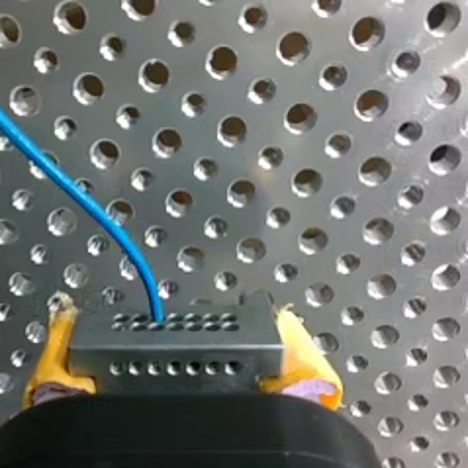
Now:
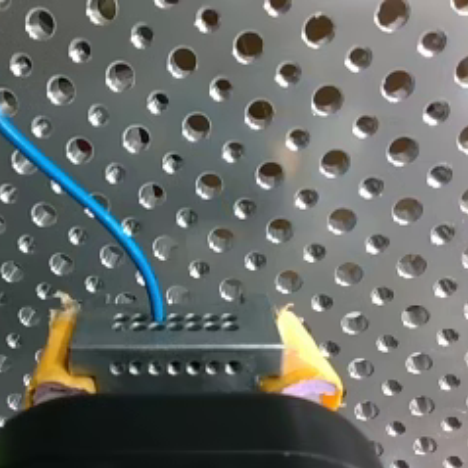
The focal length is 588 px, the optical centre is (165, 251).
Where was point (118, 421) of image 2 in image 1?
on the gripper
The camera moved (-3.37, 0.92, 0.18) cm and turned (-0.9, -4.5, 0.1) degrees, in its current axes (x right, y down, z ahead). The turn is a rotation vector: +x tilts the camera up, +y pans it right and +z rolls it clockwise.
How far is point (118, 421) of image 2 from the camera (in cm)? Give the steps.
In image 1: it moves with the camera, so can't triangulate
Depth by eye ≈ 8.1 cm
